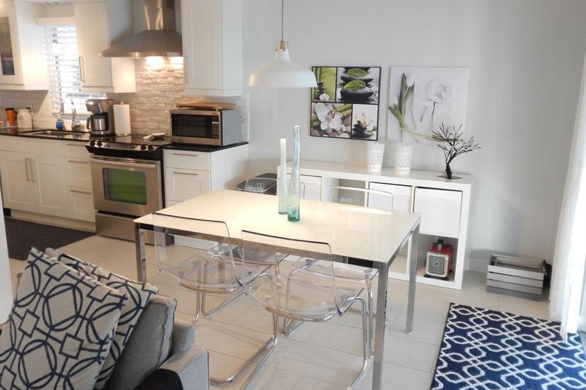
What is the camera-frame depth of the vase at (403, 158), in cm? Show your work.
Opposite edges: (403, 142), (402, 174)
Actual size parallel to the image plane ≈ 24.6 cm
Apparent size = √((403 - 402)² + (174 - 142)²) = 32 px
Focal length ≈ 470 px
Depth = focal length × actual size / apparent size = 470 × 24.6 / 32 = 361.3 cm
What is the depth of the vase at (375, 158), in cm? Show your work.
Opposite edges: (376, 141), (372, 172)
Actual size parallel to the image plane ≈ 24.3 cm
Apparent size = √((376 - 372)² + (172 - 141)²) = 31 px
Depth = focal length × actual size / apparent size = 470 × 24.3 / 31 = 368.4 cm
